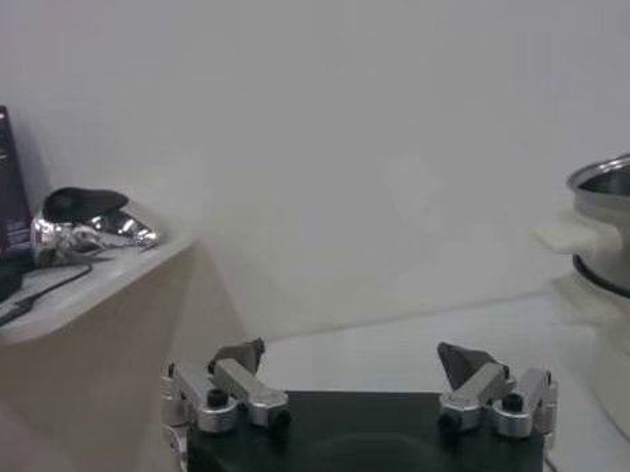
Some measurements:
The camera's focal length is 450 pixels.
Q1. Say whether pixel [393, 381] is located less than 22 centimeters from the camera that shot this. (yes/no)
A1. No.

Q2. At what distance from the camera does pixel [434, 380] appear?
A2. 52.2 centimeters.

Q3. Who is nearer to the camera, pixel [460, 416] or pixel [116, 135]?
A3. Pixel [460, 416].

Q4. How far does the camera sit from pixel [3, 114]?
A4. 69.6 centimeters.

Q5. Estimate depth: pixel [101, 456].
A5. 83.0 centimeters.

